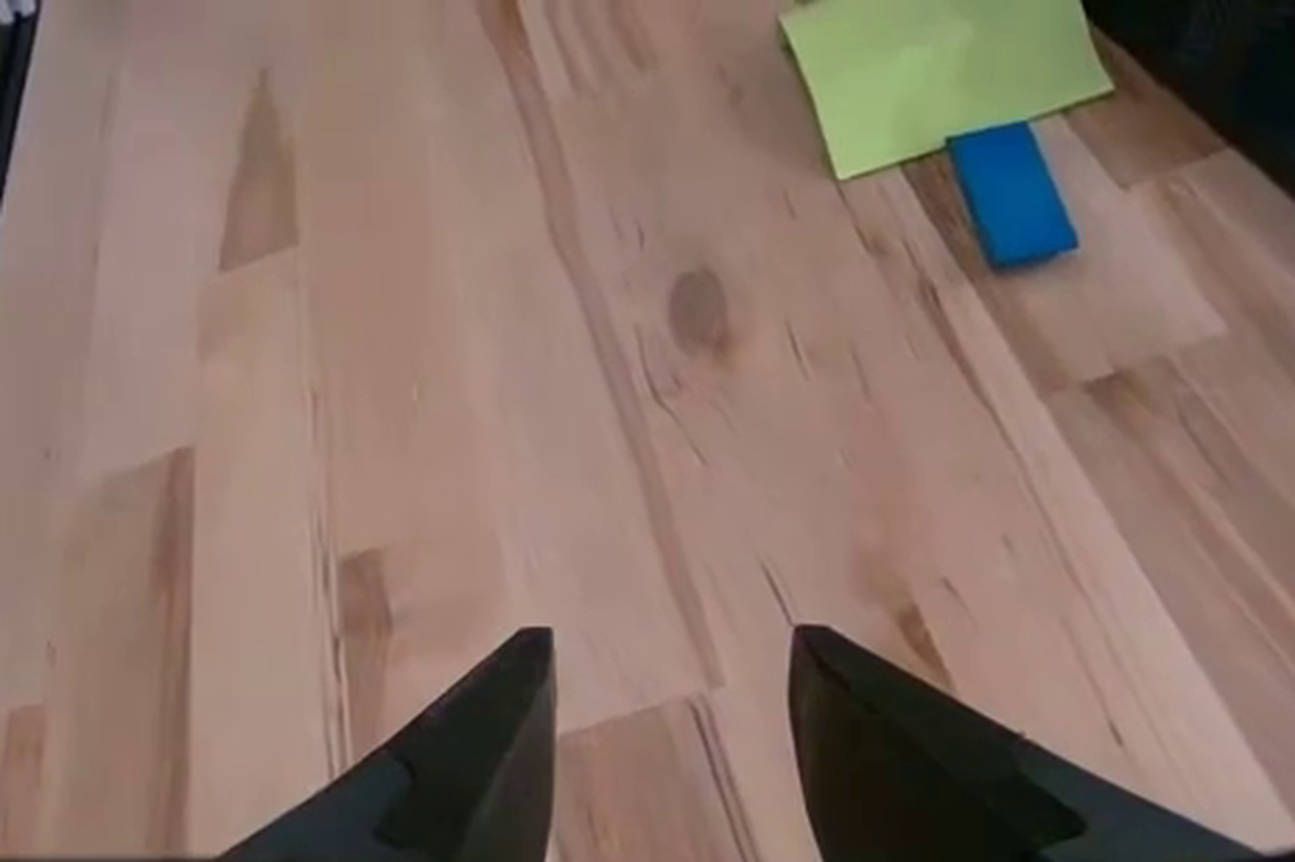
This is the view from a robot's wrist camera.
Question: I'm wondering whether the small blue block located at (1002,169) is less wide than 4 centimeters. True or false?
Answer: true

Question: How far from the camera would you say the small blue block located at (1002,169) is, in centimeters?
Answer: 23.1

